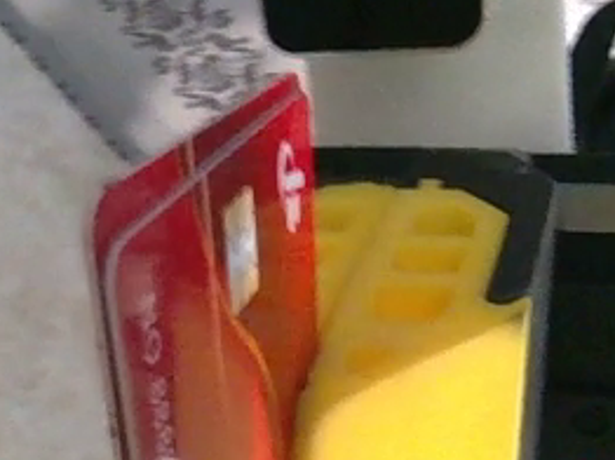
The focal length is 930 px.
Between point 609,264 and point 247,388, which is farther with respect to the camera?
point 609,264

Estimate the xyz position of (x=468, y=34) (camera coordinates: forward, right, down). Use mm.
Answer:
(178, 29, -35)

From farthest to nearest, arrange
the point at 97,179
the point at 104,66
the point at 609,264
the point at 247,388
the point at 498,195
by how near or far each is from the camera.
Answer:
the point at 104,66, the point at 97,179, the point at 609,264, the point at 498,195, the point at 247,388

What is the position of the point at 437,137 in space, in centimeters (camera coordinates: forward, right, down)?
(19.6, 2.6, -1.8)

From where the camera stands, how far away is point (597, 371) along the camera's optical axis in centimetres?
18.1

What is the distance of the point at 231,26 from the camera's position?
0.69 m

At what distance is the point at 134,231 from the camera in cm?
7.0

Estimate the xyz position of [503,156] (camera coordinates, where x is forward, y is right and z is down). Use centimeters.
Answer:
(17.1, 3.4, -1.2)

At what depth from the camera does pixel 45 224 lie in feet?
1.77

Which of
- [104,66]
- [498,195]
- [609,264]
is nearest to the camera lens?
[498,195]

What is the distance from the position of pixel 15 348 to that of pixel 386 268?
1.179 feet

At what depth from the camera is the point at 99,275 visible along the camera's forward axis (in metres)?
0.07

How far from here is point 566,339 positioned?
0.600 ft

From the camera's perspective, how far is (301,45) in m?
0.18

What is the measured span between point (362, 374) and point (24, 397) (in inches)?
14.31

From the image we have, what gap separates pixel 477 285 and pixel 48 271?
42.0 centimetres

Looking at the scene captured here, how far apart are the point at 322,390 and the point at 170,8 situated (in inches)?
23.86

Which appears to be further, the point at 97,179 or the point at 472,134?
the point at 97,179

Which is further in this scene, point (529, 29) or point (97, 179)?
point (97, 179)

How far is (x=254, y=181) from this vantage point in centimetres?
9.5

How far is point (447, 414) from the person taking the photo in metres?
0.12

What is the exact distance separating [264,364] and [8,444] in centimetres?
35.4

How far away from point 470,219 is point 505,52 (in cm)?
5.0
